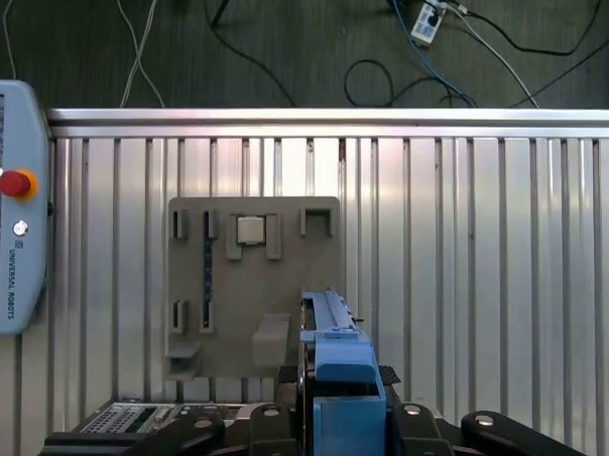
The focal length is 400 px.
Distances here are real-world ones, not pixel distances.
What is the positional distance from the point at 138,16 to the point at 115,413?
1354 mm

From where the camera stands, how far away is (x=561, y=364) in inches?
19.23

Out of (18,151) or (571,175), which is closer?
(18,151)

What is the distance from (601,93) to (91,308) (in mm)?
1655

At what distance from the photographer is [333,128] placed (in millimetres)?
500

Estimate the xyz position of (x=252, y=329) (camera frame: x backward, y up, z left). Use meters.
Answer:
(-0.481, -0.123, 0.062)

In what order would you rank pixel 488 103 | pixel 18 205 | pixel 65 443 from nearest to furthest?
pixel 65 443 < pixel 18 205 < pixel 488 103

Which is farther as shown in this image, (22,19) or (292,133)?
(22,19)

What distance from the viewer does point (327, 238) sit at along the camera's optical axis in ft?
1.590

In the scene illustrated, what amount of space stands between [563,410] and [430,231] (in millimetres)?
278

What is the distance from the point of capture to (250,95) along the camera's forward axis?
1348mm

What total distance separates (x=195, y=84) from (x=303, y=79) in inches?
14.48

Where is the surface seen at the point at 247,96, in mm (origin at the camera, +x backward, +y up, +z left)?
(-1348, 444, 191)

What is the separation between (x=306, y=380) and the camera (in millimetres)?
129

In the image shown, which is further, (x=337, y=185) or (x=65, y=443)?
(x=337, y=185)

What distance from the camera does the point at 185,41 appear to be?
1357 millimetres

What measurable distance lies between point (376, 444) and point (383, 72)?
1.390 meters

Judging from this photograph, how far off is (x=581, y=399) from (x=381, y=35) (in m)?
1.226

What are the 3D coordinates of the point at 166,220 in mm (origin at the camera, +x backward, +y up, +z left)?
(-499, 9, 171)

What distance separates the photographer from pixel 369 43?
1.350 m

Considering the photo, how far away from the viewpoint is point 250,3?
1.355 meters

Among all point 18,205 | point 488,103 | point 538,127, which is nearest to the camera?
point 18,205

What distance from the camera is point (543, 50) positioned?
136.6 centimetres
